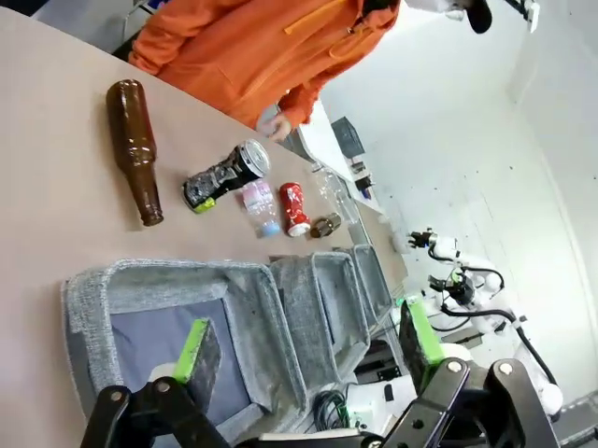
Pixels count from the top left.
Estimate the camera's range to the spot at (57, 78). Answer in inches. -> About 12.4in
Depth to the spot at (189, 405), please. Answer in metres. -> About 0.083m
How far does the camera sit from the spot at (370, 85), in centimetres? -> About 284.8cm
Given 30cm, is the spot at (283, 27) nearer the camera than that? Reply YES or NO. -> NO
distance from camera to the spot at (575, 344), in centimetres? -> About 250.7cm
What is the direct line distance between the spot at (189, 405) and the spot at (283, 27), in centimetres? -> About 71.6cm
